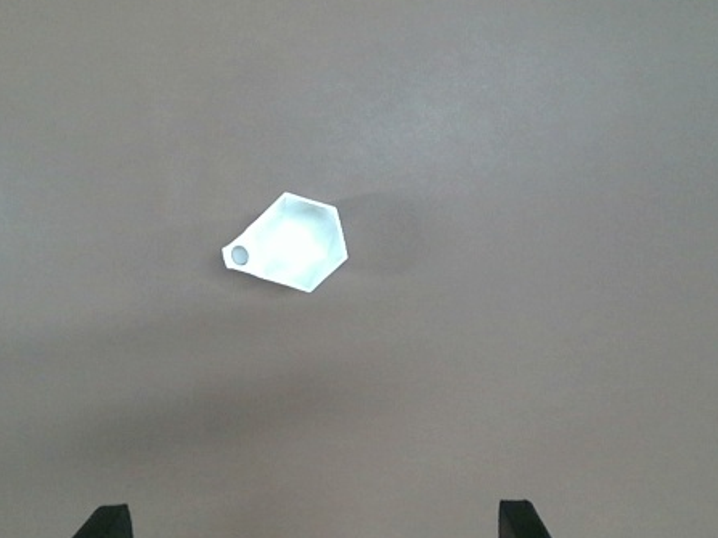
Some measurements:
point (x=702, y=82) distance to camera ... 0.61 m
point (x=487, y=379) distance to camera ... 0.64 m
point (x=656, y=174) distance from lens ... 0.62 m
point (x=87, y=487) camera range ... 0.65 m
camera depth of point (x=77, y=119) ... 0.61 m
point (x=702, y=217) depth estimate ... 0.62 m
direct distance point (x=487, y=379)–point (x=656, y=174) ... 0.27 m
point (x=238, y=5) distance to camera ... 0.60 m
